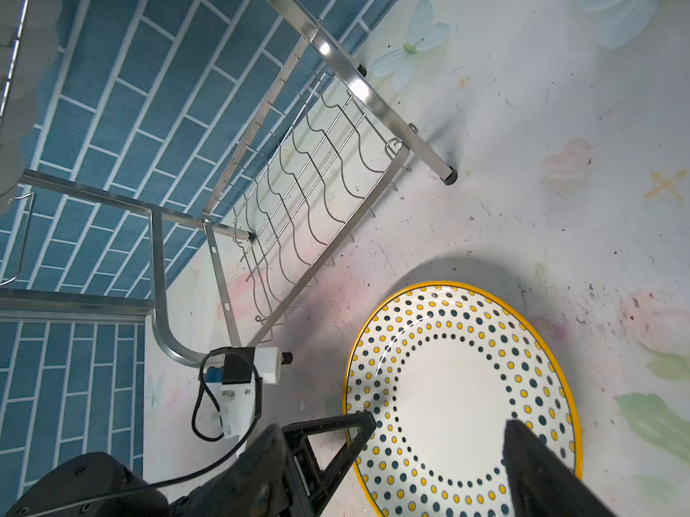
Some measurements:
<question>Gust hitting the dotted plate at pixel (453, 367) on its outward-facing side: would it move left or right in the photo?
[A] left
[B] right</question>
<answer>A</answer>
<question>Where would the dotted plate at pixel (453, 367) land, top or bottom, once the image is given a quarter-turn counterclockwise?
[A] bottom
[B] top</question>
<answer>B</answer>
